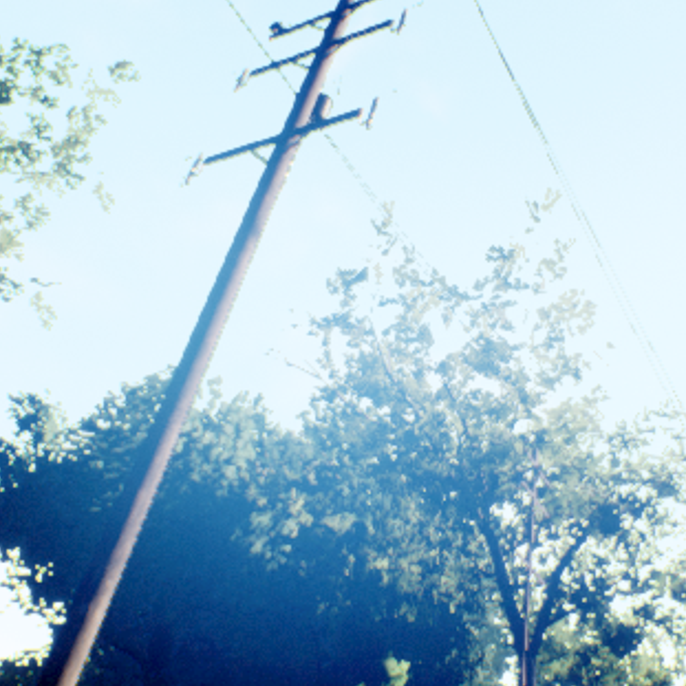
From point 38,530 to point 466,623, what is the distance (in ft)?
117

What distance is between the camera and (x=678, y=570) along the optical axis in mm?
33366

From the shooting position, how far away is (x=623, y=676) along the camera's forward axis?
1666 inches

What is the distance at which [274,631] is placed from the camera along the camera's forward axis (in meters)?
51.1

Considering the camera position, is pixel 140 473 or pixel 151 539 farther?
pixel 151 539

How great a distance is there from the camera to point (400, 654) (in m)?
58.5

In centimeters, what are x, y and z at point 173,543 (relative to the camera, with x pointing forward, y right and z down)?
(6082, -1320, 1659)

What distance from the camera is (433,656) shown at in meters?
59.8

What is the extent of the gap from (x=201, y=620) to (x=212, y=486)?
36.2 ft

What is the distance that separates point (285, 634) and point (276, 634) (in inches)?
113

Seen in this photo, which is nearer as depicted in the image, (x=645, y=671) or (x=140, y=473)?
(x=140, y=473)

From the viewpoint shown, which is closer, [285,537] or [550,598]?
[550,598]

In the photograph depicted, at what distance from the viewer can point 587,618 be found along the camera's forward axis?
3088 cm

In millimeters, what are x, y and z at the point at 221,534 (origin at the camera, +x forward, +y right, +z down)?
(55037, -8489, 14521)

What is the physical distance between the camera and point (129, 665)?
73187 mm

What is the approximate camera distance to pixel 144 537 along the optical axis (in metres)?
55.5

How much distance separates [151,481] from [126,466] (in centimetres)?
5707

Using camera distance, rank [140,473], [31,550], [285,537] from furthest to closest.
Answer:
[31,550]
[285,537]
[140,473]

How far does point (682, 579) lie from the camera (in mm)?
33667

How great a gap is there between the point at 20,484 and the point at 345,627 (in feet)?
107

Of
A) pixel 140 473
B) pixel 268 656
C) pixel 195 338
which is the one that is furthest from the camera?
pixel 268 656

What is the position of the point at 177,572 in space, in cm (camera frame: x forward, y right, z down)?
(6029, -1273, 1877)

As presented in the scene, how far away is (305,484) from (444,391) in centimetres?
2981
